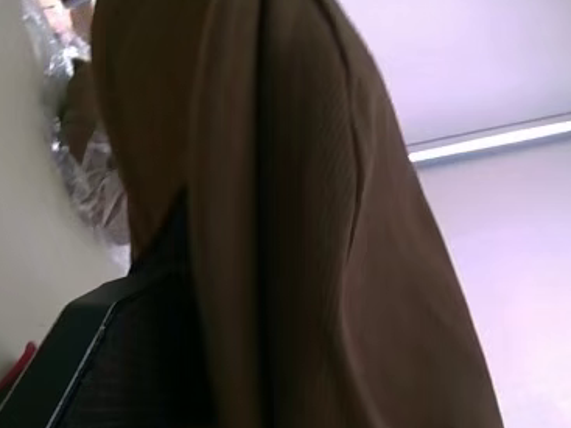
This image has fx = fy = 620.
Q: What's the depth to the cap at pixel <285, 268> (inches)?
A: 3.1in
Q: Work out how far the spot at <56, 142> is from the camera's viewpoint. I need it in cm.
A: 59.7cm
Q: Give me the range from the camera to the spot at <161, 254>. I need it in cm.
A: 8.4cm
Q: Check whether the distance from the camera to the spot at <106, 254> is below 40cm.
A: Nope
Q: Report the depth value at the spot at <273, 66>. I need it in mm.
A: 83mm
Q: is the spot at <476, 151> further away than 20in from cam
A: Yep
